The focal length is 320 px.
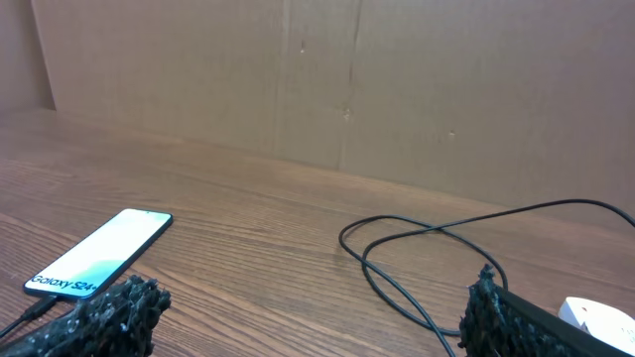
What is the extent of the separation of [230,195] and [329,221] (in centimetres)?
17.1

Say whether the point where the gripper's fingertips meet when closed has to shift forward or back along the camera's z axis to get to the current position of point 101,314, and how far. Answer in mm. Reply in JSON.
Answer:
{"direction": "back", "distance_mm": 24}

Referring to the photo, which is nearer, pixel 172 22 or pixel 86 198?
pixel 86 198

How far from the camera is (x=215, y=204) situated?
0.500 meters

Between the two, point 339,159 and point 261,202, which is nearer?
point 261,202

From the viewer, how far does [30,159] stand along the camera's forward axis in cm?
59.6

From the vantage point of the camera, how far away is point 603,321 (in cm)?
31.0

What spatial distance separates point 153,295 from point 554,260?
1.697ft

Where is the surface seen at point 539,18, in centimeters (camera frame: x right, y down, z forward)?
(33.3, -23.6, 47.4)

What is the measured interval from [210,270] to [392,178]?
39.4 cm

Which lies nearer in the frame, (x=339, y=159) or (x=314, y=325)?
(x=314, y=325)

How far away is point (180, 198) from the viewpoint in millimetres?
510

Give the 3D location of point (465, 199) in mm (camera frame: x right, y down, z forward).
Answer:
(277, 42, 590)

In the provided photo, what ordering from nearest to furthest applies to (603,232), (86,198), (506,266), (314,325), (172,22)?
(314,325) → (506,266) → (86,198) → (603,232) → (172,22)

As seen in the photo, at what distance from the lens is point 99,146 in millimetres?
678

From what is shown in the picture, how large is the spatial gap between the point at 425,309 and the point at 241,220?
0.882 ft

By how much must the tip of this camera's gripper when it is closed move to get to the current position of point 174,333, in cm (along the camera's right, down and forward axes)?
(-12.8, 10.8, 19.6)

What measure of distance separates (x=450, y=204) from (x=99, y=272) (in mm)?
521

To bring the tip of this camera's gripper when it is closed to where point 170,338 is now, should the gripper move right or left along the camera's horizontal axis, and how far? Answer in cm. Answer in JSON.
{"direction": "left", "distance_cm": 12.9}

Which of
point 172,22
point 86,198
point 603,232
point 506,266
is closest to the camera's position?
point 506,266

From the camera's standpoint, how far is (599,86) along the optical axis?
1.569ft

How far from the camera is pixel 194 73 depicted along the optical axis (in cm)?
70.0

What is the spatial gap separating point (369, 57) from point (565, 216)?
0.440 metres

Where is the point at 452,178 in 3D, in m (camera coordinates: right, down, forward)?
(0.256, 0.002, 0.595)

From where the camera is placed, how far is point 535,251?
1.492ft

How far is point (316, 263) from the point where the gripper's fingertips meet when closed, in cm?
30.9

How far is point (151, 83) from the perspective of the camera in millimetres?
746
